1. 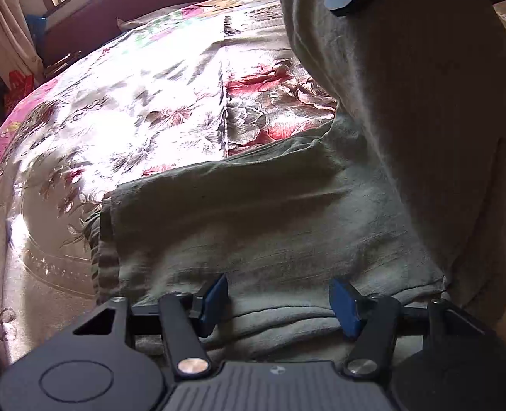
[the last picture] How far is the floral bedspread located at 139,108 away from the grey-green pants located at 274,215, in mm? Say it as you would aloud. Three hundred forty-one millimetres
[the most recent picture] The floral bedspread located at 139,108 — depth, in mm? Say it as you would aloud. Four hundred ten millimetres
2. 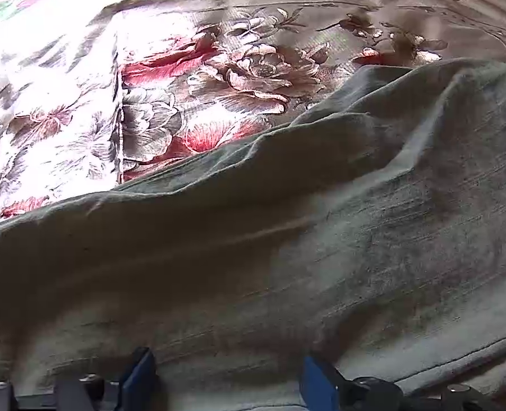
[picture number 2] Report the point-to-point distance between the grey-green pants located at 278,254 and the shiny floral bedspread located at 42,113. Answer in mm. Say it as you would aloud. Two hundred eighty-two millimetres
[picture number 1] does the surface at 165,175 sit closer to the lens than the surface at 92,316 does No
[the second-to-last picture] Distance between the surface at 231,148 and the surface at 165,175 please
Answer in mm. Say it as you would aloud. One hundred five millimetres
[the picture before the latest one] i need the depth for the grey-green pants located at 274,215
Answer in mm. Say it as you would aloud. One hundred seventy-six millimetres
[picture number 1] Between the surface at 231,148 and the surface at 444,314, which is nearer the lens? The surface at 444,314
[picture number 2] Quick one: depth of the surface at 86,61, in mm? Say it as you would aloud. Three hundred ninety-three millimetres
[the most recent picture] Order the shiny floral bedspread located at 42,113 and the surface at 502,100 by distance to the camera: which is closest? The surface at 502,100
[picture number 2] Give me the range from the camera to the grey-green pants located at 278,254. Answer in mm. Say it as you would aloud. One hundred eighty millimetres
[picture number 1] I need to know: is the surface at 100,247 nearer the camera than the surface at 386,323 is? No
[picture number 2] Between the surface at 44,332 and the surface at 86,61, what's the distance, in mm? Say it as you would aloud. Three hundred twenty-six millimetres
